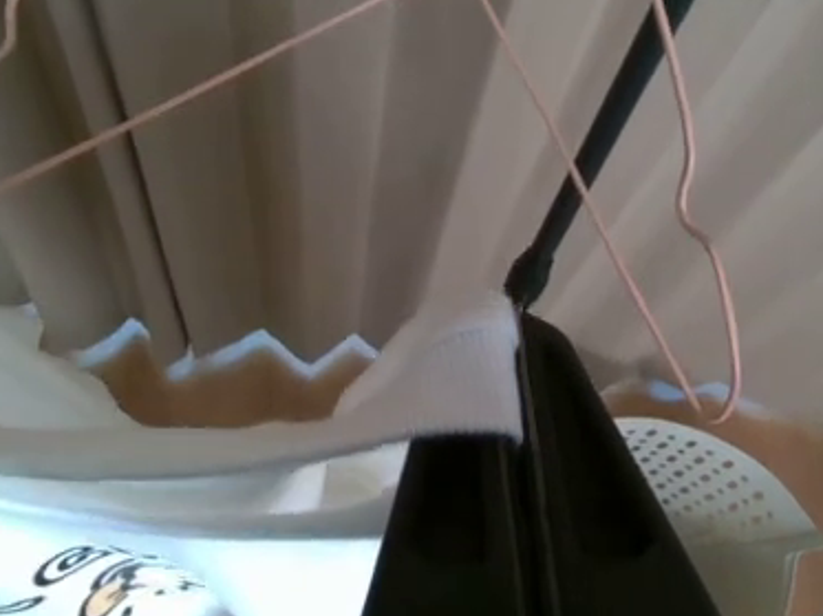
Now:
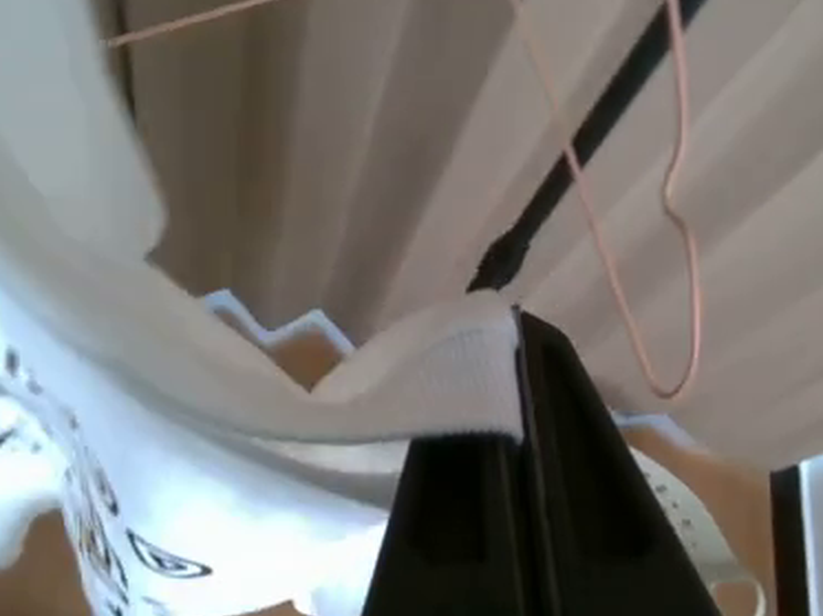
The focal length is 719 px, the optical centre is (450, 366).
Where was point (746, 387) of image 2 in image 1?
[797, 351]
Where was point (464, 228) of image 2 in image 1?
[483, 241]
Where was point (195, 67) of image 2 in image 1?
[195, 135]
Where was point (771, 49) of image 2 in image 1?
[767, 18]
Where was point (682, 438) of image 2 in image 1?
[741, 403]
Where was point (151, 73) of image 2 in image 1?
[154, 149]
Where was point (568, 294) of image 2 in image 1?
[593, 293]
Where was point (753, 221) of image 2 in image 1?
[777, 189]
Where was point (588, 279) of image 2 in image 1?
[616, 271]
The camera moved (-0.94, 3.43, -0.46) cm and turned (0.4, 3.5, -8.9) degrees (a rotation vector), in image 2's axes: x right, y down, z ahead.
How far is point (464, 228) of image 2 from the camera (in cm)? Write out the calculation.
In image 1: (483, 241)
Lens distortion: small
Without the rotation = (483, 241) rotated by (-0.4, -3.5, 8.9) degrees = (458, 250)
Shift in y = 250 − 228 = 22 px
Pixels from centre = 250 − 366 = -116 px
Depth = (focal length × move down − pixels from centre × move ahead) ÷ shift = (719 × 3.43 − (-116) × (-0.46)) ÷ 22 = (2466.17 − 53.36) ÷ 22 = 2412.81 ÷ 22 = 109.7 cm
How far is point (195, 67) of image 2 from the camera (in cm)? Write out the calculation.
In image 1: (195, 135)
Lens distortion: small
Without the rotation = (195, 135) rotated by (-0.4, -3.5, 8.9) degrees = (185, 95)
Shift in y = 95 − 67 = 28 px
Pixels from centre = 95 − 366 = -271 px
Depth = (focal length × move down − pixels from centre × move ahead) ÷ shift = (719 × 3.43 − (-271) × (-0.46)) ÷ 28 = (2466.17 − 124.66) ÷ 28 = 2341.51 ÷ 28 = 83.6 cm
